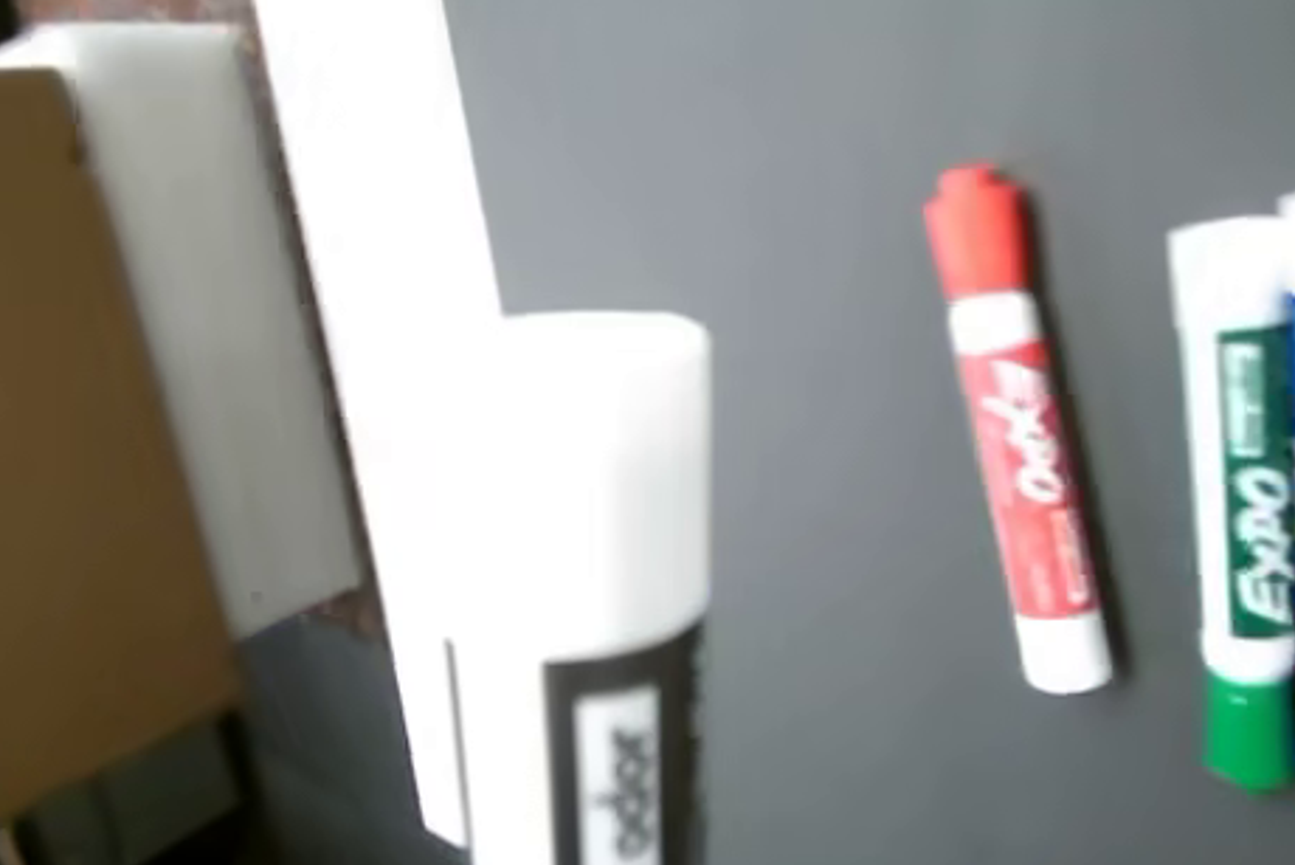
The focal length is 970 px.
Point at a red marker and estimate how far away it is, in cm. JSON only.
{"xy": [975, 240], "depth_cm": 21.5}
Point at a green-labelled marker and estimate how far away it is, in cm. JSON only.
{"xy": [1226, 263], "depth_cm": 18.7}
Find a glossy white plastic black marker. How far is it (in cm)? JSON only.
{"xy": [581, 483], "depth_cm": 7.1}
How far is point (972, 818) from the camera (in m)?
0.279
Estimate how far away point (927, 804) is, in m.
0.288
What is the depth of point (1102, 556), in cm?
23.3
